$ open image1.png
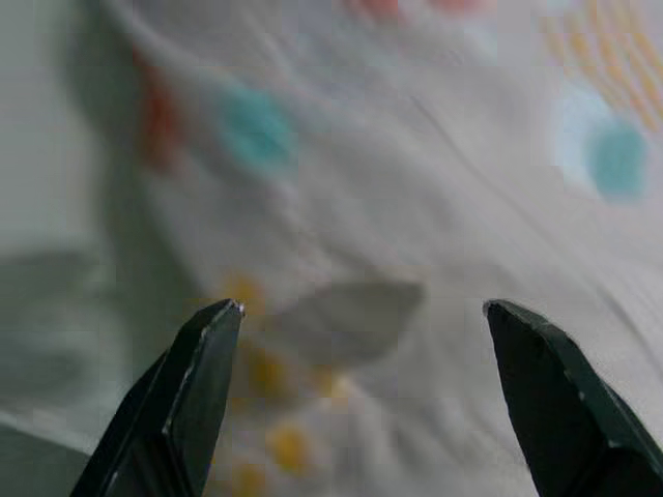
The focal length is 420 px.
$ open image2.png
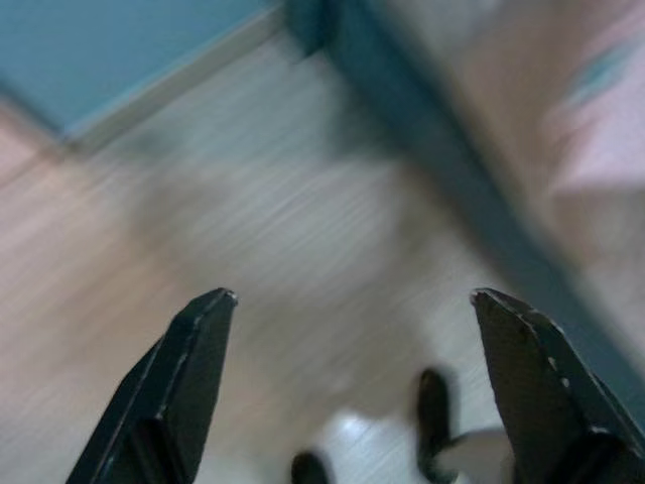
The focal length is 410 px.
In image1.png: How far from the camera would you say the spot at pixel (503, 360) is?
Approximately 105 mm.
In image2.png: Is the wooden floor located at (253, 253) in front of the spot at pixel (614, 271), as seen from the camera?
No
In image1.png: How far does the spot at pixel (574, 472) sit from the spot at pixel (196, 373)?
Roughly 72 mm.
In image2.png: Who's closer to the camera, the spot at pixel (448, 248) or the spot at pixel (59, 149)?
I'd say the spot at pixel (59, 149).
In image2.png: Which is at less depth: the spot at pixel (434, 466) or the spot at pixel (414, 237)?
The spot at pixel (434, 466), I think.
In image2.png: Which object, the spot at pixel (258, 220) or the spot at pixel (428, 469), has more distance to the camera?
The spot at pixel (258, 220) is deeper.
